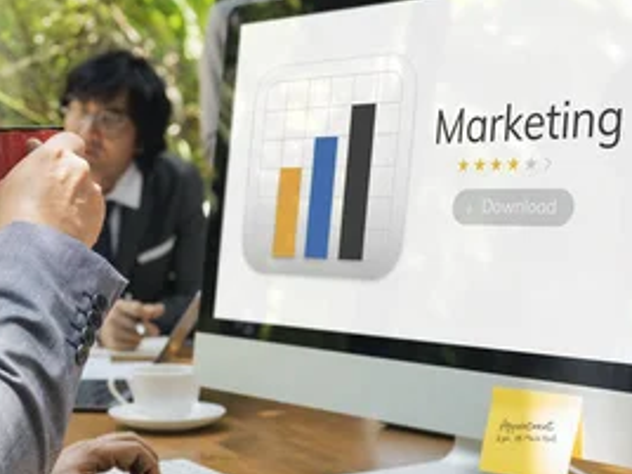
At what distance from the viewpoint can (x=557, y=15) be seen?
1344 mm

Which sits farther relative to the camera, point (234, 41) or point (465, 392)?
point (234, 41)

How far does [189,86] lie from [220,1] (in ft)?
0.85

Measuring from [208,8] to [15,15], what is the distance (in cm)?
58

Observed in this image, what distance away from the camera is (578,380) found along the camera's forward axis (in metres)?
1.27

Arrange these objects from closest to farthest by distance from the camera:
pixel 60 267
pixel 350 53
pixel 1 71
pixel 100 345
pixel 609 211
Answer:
pixel 60 267, pixel 609 211, pixel 350 53, pixel 100 345, pixel 1 71

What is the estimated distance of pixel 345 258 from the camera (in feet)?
4.91

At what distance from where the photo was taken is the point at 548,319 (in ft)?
4.29

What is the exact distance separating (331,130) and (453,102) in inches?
6.4

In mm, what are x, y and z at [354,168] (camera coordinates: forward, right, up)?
(1490, 40, 72)

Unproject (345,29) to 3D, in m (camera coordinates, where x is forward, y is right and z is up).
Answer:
(1.55, 0.03, 0.23)

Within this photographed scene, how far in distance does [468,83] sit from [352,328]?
0.93ft

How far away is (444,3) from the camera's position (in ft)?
4.74

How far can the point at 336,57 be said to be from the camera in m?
1.55

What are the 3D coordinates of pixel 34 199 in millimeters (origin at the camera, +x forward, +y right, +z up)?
(1098, -223, 30)

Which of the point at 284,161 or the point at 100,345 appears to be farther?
the point at 100,345

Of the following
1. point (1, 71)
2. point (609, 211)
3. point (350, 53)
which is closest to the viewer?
point (609, 211)

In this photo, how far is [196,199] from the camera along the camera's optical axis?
3.47 m

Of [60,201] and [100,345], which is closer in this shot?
[60,201]

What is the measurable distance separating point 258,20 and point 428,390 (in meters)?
0.52

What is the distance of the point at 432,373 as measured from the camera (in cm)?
140

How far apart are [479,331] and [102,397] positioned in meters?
0.71

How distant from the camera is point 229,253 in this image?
5.44 ft
